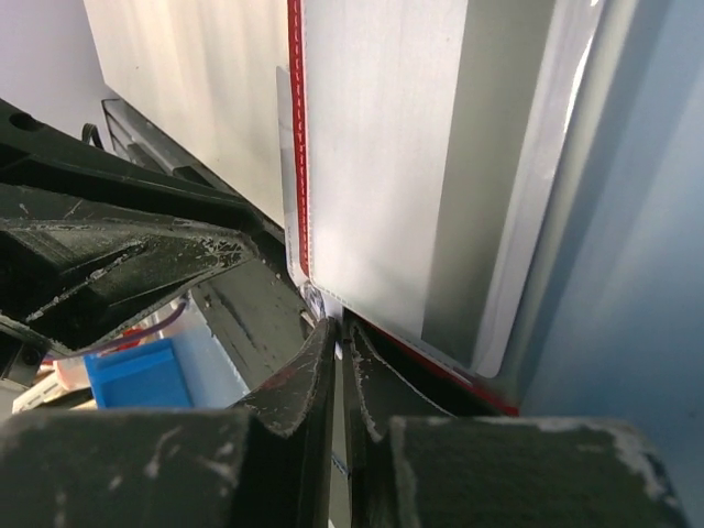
Depth check: is point column 384, row 209 in front of point column 149, row 165 from the camera's point of view?
Answer:
Yes.
What distance separates point column 325, row 109 from the camera? (in mm) Answer in a sentence.
Answer:
Point column 325, row 109 appears at a camera distance of 100 millimetres.
How far does point column 39, row 277 sit from point column 338, row 325? (in mm) Answer in a sentence.
Answer:
The distance from point column 338, row 325 to point column 39, row 277 is 106 millimetres.
Ranking point column 338, row 325 and point column 416, row 172 by distance from the camera, which comes out farther? Answer in a sentence.
Answer:
Between point column 338, row 325 and point column 416, row 172, the one lying at greater depth is point column 338, row 325.
So which is further, point column 39, row 277 or point column 165, row 96? Answer in a sentence.
Answer:
As for point column 39, row 277 and point column 165, row 96, the farther away is point column 165, row 96.
I want to know how far point column 165, row 96 is from point column 325, row 109. (in mm) Answer in a sentence.
Answer:
The actual distance between point column 165, row 96 and point column 325, row 109 is close to 227 millimetres.
